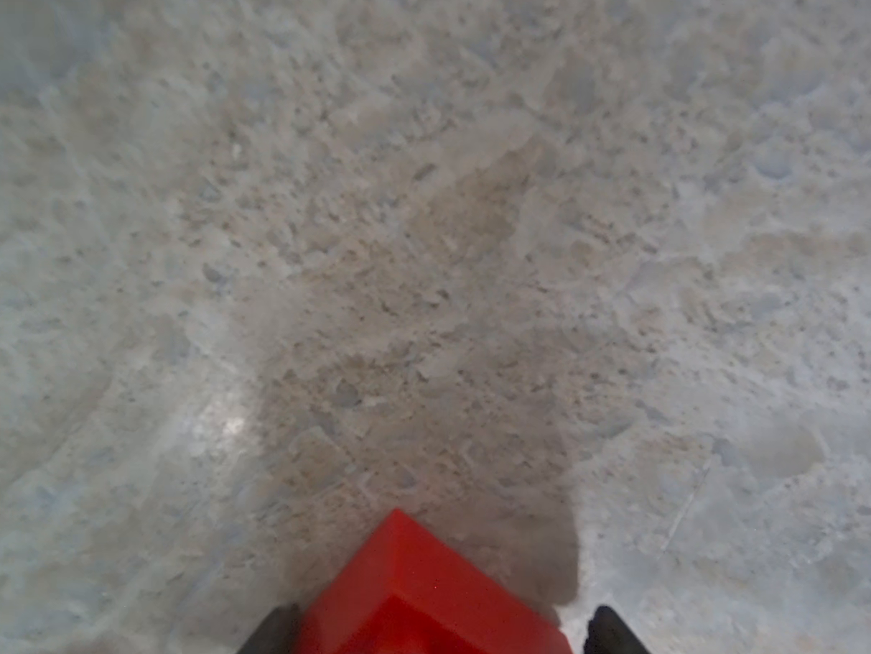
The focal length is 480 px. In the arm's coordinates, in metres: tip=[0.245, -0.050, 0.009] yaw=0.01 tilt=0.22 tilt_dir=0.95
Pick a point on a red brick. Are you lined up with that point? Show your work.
Red brick: at (416, 594)
Spot straight below the gripper: (444, 623)
Offset right in the image ≈ -0.007 m
Offset up in the image ≈ 0.023 m
Image right, in the arm's axes = (cos(yaw), sin(yaw)) = (cos(0.01), sin(0.01)) = (1.000, 0.010)
Image up, in the arm's axes = (-sin(yaw), cos(yaw)) = (-0.010, 1.000)
Move = offset right × image right + offset up × image up = -0.007 × (1.000, 0.010) + 0.023 × (-0.010, 1.000) = (-0.007, 0.023) m
New position = tip + move = (0.245, -0.050) + (-0.007, 0.023) = (0.238, -0.027) m
Distance to move = √((-0.007)² + 0.023²) = 0.024 m
Lined up (within 0.02 m)? 0.024 ≥ 0.02, so no
